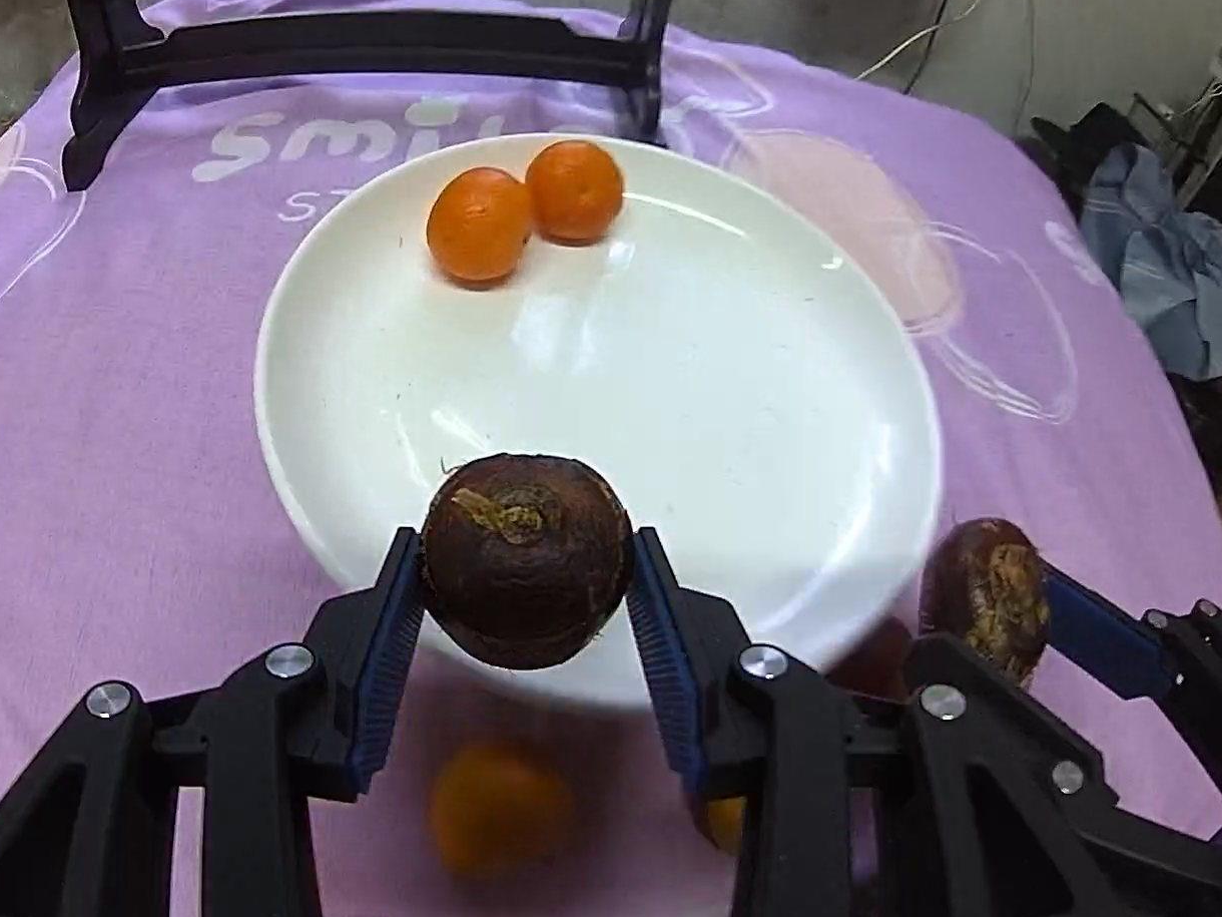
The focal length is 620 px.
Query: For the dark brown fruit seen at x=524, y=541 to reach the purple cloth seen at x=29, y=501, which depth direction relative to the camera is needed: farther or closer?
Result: farther
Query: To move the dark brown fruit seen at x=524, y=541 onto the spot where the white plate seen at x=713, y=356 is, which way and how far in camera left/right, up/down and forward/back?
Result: right by 7.9 centimetres, up by 4.2 centimetres, forward by 14.0 centimetres
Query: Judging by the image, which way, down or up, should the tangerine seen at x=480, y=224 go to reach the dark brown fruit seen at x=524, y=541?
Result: down
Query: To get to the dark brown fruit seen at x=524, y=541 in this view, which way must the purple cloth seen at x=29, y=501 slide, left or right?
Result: right
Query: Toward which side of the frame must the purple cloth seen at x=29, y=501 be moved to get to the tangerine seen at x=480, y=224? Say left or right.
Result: right
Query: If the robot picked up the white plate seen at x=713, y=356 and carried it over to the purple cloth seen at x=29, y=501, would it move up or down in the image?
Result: down
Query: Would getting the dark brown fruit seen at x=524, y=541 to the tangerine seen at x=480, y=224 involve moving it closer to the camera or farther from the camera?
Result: farther
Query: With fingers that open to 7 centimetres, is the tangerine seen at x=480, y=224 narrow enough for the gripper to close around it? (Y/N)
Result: Y
